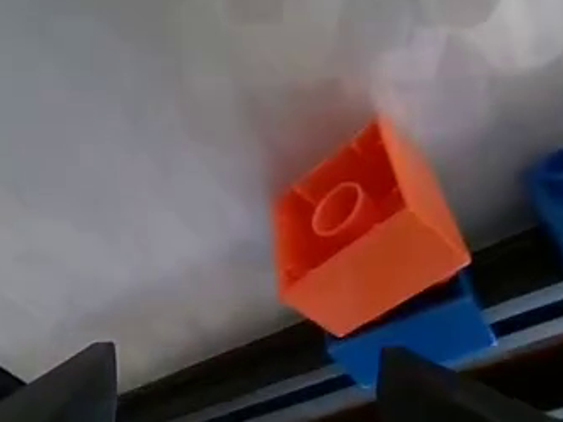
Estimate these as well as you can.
I'd like to know the width of the orange block near column 368, row 238. (Unit: mm) Digits only. -> 40
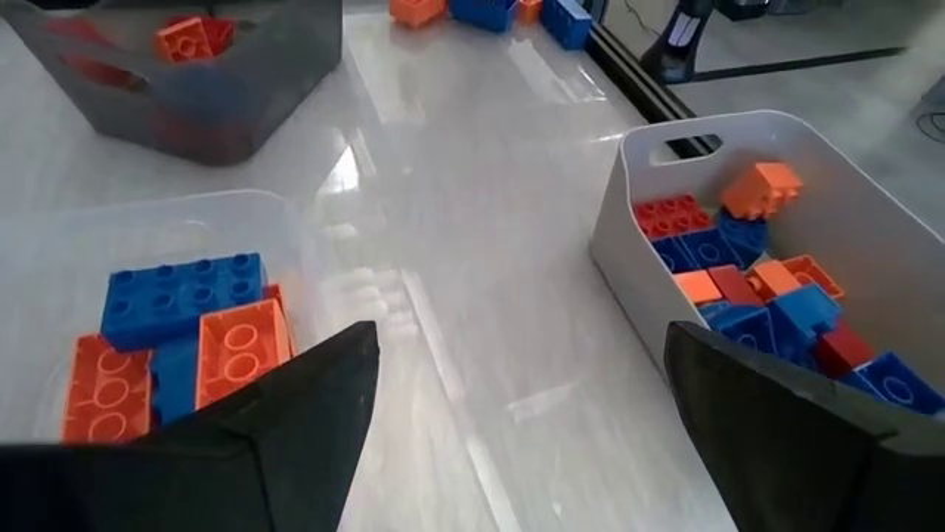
I'd like to know the width of the blue block near column 158, row 297. (Unit: mm) Digits only. -> 34
